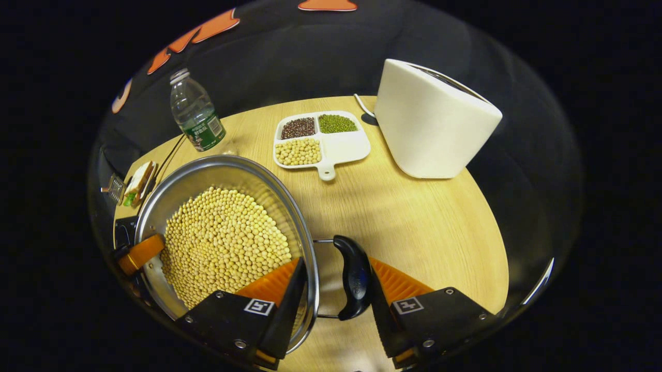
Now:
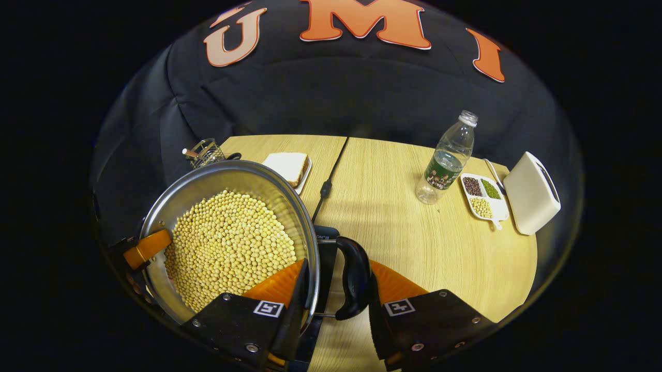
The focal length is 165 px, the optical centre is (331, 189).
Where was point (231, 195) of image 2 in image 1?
[218, 191]
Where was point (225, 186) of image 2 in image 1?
[211, 183]
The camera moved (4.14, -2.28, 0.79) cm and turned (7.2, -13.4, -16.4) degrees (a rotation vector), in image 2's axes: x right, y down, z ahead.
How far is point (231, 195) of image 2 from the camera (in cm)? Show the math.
Same point in image 1: (218, 191)
Lens distortion: too large to triangulate
Depth ~ 22.0 cm
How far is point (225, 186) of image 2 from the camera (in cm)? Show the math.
Same point in image 1: (211, 183)
Lens distortion: too large to triangulate
Depth ~ 21.3 cm
